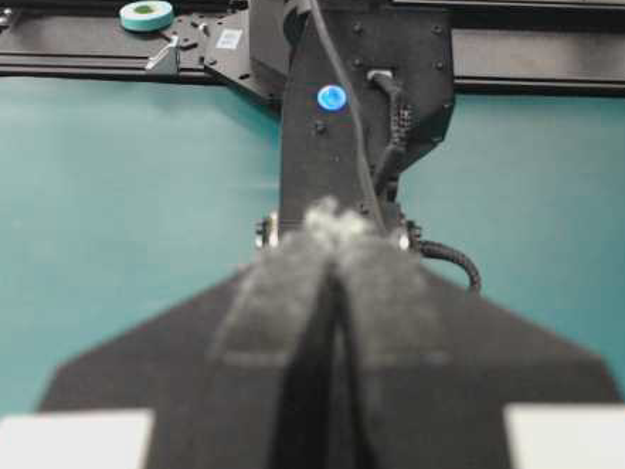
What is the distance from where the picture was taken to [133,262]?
0.576m

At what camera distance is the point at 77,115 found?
727 millimetres

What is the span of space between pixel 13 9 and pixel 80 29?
71 millimetres

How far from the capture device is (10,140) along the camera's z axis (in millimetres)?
691

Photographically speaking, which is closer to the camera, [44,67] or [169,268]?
[169,268]

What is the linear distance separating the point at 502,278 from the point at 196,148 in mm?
255

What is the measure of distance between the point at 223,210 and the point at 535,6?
40.4cm

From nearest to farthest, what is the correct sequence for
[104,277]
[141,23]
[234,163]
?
[104,277] → [234,163] → [141,23]

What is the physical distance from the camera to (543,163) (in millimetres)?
689

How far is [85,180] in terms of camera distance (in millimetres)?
651

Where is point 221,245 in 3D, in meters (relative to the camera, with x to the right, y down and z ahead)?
(-0.058, 0.007, 0.592)

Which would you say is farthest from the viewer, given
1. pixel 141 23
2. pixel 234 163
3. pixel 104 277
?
pixel 141 23

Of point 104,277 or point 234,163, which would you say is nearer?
point 104,277

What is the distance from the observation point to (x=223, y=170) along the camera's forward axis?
0.667 meters

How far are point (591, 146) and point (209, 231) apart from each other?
0.314 meters

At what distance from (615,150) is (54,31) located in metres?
0.497

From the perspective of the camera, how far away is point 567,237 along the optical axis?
612 millimetres

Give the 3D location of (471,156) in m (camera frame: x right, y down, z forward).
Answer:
(0.121, -0.059, 0.696)

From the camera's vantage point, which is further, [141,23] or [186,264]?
[141,23]

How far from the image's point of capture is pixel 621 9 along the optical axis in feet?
2.805

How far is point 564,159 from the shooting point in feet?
2.285

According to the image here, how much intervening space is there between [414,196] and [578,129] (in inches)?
7.00

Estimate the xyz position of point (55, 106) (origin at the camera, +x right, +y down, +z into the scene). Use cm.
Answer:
(-20.3, -10.1, 73.6)
